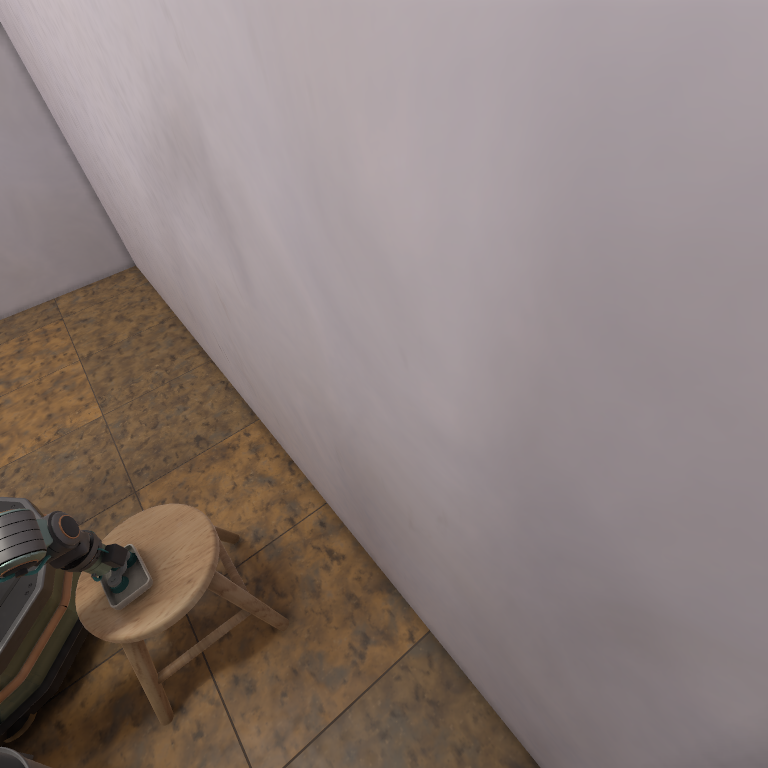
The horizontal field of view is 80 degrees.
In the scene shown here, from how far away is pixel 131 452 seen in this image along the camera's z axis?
60.25 inches

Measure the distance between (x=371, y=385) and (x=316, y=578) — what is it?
792mm

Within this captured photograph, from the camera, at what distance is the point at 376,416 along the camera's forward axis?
1.919 ft

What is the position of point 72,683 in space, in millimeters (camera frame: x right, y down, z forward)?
(-713, 686, 1039)

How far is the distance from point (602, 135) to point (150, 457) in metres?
1.613

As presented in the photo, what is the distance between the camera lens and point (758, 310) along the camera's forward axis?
0.568 ft

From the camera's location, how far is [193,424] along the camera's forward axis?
1.590 m

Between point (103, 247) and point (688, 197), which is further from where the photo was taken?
point (103, 247)

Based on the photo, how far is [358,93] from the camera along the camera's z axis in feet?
0.967

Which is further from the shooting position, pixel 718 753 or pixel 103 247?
pixel 103 247

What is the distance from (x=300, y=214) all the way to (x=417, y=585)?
0.734 m

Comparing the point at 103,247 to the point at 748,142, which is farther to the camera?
the point at 103,247

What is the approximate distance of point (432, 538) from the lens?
658mm

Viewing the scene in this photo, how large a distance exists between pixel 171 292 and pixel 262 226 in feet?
4.621

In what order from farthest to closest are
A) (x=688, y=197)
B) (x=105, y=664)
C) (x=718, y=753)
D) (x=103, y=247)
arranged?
(x=103, y=247)
(x=105, y=664)
(x=718, y=753)
(x=688, y=197)

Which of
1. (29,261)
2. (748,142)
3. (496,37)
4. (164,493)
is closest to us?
(748,142)

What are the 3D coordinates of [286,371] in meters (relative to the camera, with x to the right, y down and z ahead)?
(-0.187, -0.024, 0.869)

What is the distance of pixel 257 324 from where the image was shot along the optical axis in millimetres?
865

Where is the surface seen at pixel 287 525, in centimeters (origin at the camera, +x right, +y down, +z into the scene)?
(-26.8, 39.4, 126.3)

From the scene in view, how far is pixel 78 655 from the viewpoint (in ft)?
3.548

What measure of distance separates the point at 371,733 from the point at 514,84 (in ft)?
3.587

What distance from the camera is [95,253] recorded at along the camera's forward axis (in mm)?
2394

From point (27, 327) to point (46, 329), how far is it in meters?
0.123
